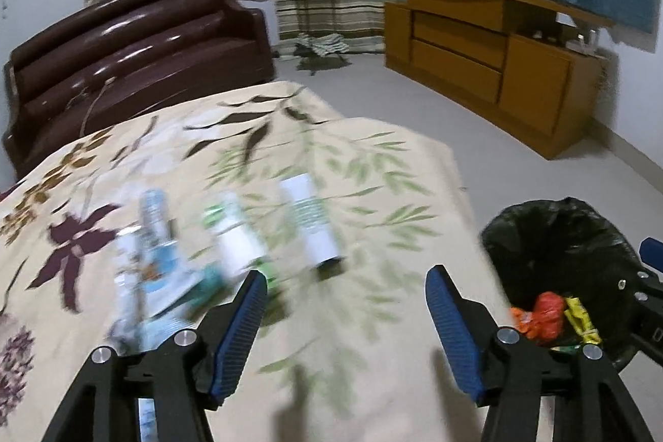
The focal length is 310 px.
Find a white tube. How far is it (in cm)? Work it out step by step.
Position in the image: (314, 225)
Edges: (297, 226), (326, 215)
Span in pixels = sqrt((326 - 297)^2 + (226 - 215)^2) = 31 px
Actual span: about 2.0 cm
Depth = focal length * actual span / span in pixels = 310 * 2.0 / 31 = 20.0 cm
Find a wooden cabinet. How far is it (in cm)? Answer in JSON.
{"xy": [488, 55], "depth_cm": 126.6}
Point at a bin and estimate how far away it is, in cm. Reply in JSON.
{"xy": [569, 238], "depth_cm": 33.7}
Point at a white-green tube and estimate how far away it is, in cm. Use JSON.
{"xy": [235, 240], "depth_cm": 17.1}
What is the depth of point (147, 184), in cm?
26.1
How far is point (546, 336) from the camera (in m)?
0.30
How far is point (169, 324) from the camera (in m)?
0.15
